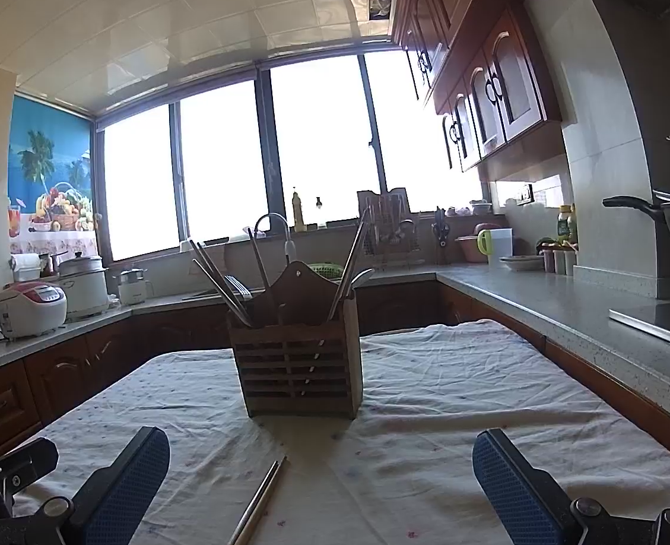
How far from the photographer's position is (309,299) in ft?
1.494

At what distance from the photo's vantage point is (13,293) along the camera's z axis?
1001mm

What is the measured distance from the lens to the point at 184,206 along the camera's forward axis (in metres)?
2.278

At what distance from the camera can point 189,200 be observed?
7.503 ft

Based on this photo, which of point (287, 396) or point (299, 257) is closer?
point (287, 396)

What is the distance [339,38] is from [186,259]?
1.712m

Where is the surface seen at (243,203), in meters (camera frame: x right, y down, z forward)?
(-0.573, -0.449, 2.255)

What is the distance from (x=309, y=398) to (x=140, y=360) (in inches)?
59.20

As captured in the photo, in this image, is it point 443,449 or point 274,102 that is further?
point 274,102

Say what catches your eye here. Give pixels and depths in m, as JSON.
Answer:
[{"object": "wooden slatted holder", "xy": [299, 358], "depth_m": 0.407}]

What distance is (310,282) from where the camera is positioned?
0.460m

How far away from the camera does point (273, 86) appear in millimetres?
2197

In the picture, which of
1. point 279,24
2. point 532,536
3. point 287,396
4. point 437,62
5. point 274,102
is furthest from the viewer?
point 274,102

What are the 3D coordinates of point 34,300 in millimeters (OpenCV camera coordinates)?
(-1118, 60, 1027)

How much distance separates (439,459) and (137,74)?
2626 millimetres

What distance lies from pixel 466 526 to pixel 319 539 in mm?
103

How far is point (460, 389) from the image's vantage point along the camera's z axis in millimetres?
429

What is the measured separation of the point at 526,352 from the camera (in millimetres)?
520
